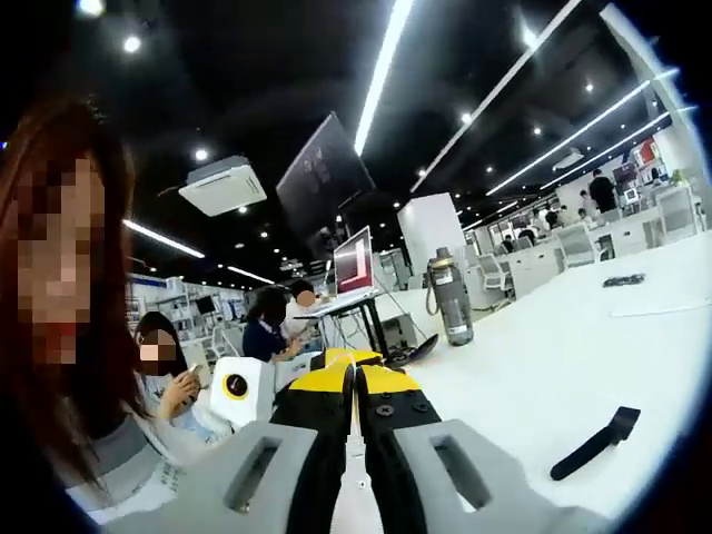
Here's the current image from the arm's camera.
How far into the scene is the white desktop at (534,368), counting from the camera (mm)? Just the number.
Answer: 267
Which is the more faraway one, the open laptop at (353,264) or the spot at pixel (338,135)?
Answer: open laptop at (353,264)
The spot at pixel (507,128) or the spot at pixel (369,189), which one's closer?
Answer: spot at pixel (369,189)
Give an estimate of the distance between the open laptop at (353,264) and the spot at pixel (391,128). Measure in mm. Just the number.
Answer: 2442
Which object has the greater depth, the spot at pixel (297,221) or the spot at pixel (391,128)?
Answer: spot at pixel (391,128)
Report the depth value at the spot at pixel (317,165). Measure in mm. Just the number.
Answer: 910
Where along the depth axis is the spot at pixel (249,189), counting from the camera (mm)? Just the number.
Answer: 2715
